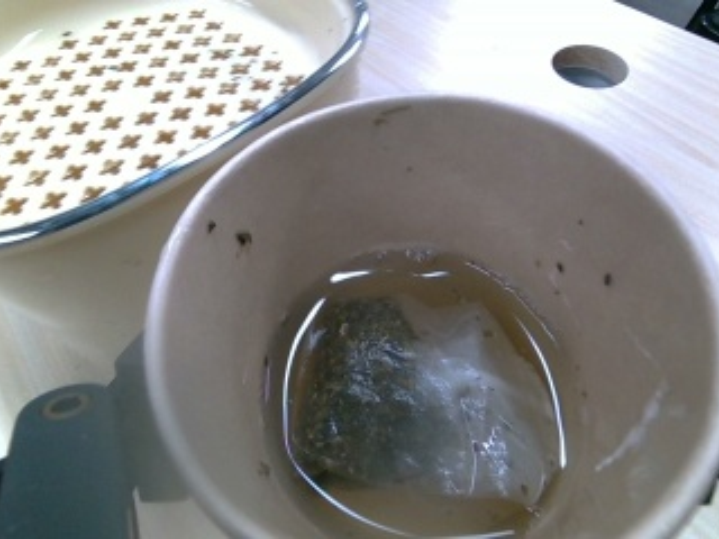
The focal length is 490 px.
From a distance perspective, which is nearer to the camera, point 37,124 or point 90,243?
point 90,243

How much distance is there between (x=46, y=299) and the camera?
122 mm

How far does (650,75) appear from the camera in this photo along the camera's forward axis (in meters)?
0.32

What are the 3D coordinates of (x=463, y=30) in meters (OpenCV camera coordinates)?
(0.078, -0.178, 0.361)

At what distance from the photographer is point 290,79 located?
6.56 inches

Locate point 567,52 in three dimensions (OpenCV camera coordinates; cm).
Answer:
(14.7, -15.3, 34.3)

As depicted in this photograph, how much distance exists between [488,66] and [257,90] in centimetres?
22.6

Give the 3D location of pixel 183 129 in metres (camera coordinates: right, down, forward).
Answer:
(-0.056, -0.044, 0.153)

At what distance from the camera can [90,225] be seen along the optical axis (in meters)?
0.10

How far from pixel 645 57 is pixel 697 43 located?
0.04 meters

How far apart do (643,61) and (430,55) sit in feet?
0.47

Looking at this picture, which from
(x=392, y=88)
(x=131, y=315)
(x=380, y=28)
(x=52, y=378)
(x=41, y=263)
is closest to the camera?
(x=41, y=263)

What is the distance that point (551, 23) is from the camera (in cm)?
36.1

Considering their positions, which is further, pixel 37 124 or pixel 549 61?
pixel 549 61

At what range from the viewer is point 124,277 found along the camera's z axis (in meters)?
0.12

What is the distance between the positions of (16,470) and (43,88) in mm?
163

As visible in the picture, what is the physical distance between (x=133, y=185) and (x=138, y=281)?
3.2 cm

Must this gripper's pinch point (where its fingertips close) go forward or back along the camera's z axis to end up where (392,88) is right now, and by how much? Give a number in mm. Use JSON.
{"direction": "forward", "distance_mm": 213}

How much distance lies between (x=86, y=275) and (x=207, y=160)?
4.7cm

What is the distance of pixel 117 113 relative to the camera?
0.16 metres

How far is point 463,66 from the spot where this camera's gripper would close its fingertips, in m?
0.28

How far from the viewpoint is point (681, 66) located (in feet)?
1.07

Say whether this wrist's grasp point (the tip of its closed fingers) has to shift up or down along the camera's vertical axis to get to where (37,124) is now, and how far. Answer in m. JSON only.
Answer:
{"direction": "up", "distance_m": 0.054}

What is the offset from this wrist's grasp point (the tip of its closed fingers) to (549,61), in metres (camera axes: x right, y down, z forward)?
(0.122, -0.150, 0.222)

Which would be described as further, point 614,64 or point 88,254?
point 614,64

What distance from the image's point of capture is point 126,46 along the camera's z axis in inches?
7.16

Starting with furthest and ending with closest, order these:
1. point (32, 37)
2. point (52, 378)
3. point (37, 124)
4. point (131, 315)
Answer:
point (52, 378)
point (32, 37)
point (37, 124)
point (131, 315)
